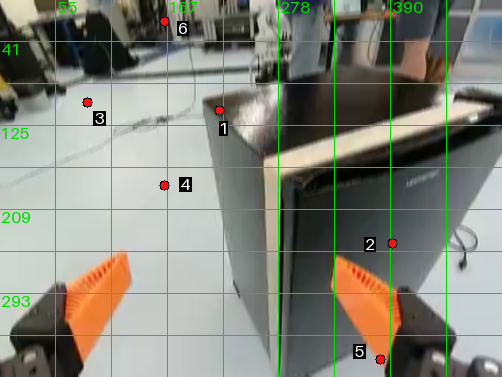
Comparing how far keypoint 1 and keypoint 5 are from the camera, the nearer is keypoint 5.
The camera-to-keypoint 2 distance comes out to fifty-two centimetres.
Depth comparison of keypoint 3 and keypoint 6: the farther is keypoint 6.
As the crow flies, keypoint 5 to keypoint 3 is four hundred forty-one centimetres.
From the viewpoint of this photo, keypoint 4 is one hundred seventy-eight centimetres away.
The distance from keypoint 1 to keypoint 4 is one hundred thirty-four centimetres.
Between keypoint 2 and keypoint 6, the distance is eight hundred fifty-eight centimetres.
